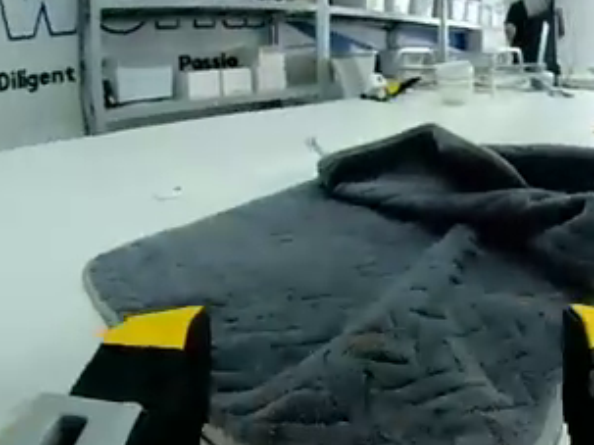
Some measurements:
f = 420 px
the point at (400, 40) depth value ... 3869 mm
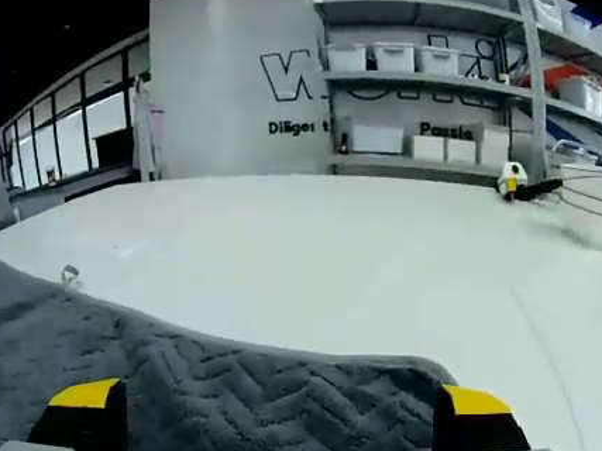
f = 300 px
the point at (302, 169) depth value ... 2603 mm
